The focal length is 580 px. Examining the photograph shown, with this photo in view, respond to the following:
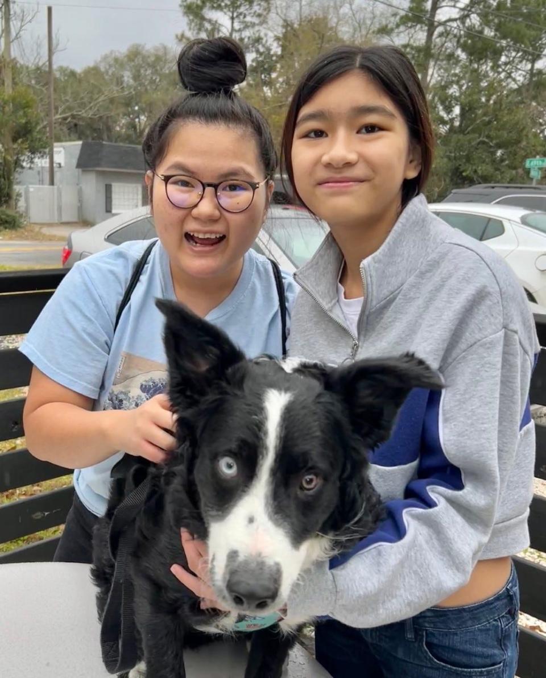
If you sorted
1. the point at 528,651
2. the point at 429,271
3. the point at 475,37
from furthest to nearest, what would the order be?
the point at 475,37
the point at 528,651
the point at 429,271

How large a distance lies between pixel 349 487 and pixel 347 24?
2.93m

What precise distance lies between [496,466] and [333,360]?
0.55 m

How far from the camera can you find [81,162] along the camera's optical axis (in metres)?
32.7

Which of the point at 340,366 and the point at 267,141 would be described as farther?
the point at 267,141

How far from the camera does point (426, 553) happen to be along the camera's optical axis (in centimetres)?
126

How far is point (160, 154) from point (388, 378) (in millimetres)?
1115

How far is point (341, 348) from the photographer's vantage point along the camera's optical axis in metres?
1.63

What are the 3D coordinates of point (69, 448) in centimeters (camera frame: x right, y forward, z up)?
(-58, 166, -31)

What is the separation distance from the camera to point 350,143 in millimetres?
1484

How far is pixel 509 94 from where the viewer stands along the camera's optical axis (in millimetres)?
27516

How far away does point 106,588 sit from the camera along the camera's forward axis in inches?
72.1

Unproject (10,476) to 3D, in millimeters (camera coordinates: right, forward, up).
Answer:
(-1289, 2844, -677)

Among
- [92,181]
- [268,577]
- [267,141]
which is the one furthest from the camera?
[92,181]

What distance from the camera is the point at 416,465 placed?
1.43 metres

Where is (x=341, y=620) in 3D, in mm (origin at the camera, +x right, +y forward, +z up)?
(159, 1345, -654)

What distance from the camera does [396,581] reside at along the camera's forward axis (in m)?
1.26

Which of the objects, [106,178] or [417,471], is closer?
[417,471]

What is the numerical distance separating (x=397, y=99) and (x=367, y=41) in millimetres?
464

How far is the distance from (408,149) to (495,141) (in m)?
28.2

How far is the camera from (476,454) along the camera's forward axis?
1.22 meters

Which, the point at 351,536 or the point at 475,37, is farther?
the point at 475,37

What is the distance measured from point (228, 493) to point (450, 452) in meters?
0.50
